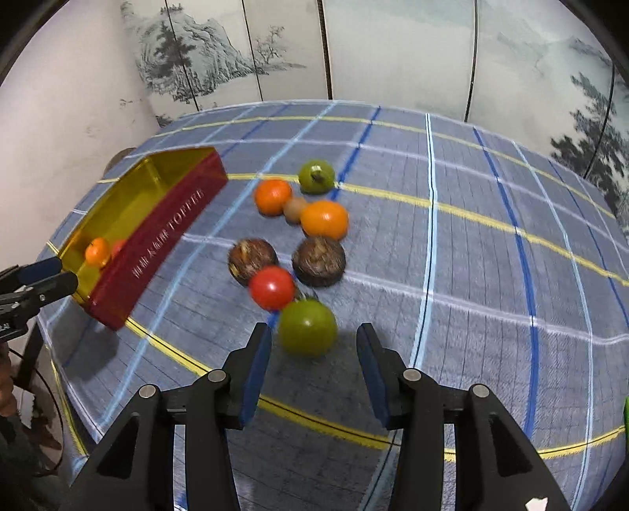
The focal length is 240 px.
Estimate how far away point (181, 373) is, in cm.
14.7
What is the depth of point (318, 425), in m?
0.12
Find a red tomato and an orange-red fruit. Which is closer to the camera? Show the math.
Red tomato: at (271, 287), depth ≈ 15.6 cm
Orange-red fruit: at (273, 195), depth ≈ 21.5 cm
Compare the depths: 15.6 < 21.5
Answer: red tomato
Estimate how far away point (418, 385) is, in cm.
6.8
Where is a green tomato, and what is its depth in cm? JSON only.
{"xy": [308, 327], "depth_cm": 9.4}
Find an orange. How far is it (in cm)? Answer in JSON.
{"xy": [324, 219], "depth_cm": 18.7}
